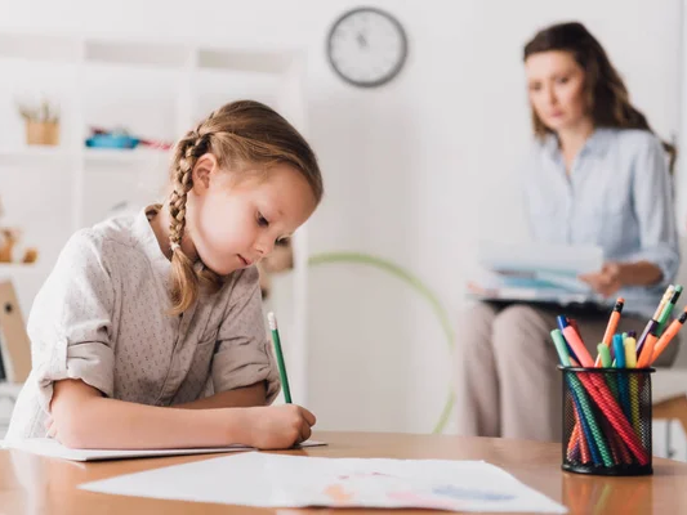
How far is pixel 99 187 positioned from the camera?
3.14 m

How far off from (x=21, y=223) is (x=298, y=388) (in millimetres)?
1006

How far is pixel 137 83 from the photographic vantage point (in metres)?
3.22

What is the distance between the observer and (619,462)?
95 centimetres

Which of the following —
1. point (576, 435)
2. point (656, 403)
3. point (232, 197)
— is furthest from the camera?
point (656, 403)

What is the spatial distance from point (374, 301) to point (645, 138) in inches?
42.5

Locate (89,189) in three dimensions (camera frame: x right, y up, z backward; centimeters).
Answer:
(-81, 21, -313)

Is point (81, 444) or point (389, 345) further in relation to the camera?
point (389, 345)

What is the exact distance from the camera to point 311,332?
336cm

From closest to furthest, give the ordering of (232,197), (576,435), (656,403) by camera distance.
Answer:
(576,435) < (232,197) < (656,403)

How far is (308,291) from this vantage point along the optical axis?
3.34m

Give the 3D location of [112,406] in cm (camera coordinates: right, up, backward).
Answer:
(-25, -16, -108)

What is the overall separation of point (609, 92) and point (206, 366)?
8.01 ft

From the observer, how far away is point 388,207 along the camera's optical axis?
3408mm

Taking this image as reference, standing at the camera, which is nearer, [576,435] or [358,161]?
[576,435]

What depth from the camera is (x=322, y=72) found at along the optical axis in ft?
11.1

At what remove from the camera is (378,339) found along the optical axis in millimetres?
3402

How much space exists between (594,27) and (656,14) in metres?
0.22

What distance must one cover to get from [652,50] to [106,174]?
1.92 meters

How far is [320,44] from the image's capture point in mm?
3388

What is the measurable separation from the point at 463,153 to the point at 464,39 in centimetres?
40

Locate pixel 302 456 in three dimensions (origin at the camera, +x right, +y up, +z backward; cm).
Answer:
(-4, -21, -103)
